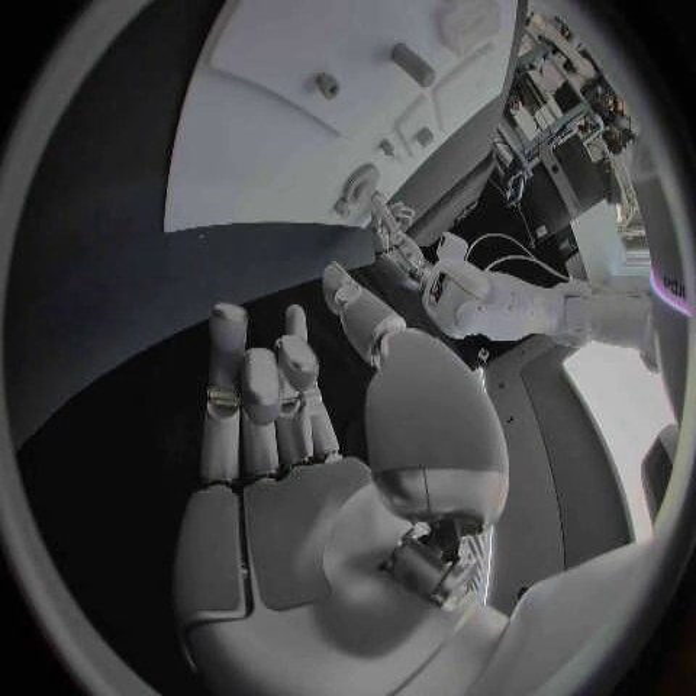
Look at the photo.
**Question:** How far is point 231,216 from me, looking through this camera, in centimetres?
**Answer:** Maybe 15.9 cm.

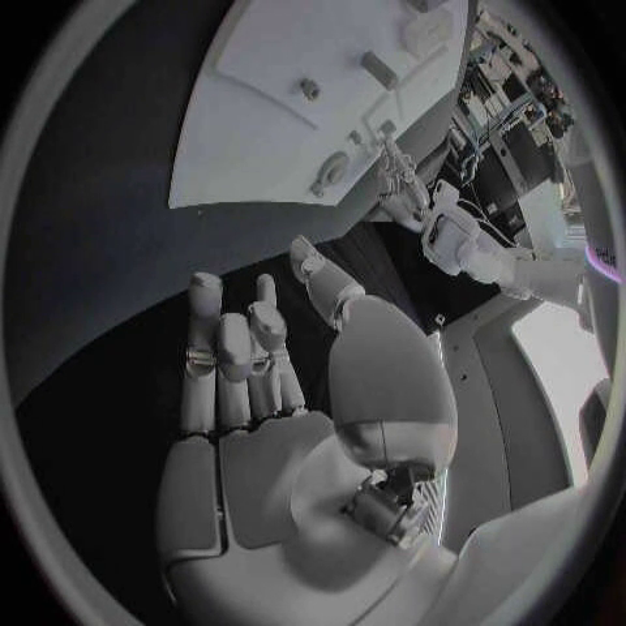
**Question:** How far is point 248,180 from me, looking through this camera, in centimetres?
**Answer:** Maybe 17.9 cm.

